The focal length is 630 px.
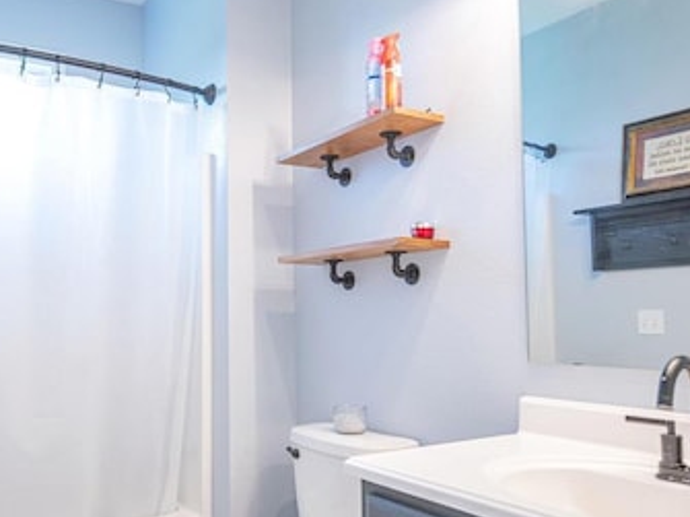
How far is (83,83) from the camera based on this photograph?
2.17m

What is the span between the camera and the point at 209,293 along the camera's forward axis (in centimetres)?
230

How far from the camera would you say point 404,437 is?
5.98 feet

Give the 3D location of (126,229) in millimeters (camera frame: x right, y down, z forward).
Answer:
(-783, -105, 2177)

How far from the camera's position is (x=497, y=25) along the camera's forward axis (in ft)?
5.55

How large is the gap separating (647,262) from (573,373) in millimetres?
281

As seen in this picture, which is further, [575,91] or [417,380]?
[417,380]

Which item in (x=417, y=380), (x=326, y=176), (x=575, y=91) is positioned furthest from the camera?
(x=326, y=176)

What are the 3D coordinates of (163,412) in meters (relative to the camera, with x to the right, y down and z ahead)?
(-0.66, 0.57, 2.21)

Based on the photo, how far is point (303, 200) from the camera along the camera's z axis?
2299 millimetres

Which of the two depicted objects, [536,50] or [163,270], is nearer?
[536,50]

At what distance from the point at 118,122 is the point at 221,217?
50 cm

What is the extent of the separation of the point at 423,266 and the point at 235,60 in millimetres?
1040

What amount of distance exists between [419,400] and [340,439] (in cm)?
25

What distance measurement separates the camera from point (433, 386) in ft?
5.82

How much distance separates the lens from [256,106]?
7.55 feet

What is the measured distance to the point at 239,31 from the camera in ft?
7.49

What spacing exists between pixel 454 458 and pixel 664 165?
0.70 meters

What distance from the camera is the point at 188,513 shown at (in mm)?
2204

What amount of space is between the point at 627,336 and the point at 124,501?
1.67 meters

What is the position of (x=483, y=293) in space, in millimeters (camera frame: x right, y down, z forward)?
(334, 92, 1677)

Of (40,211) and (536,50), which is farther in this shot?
(40,211)

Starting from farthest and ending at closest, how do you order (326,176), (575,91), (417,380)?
(326,176) > (417,380) > (575,91)
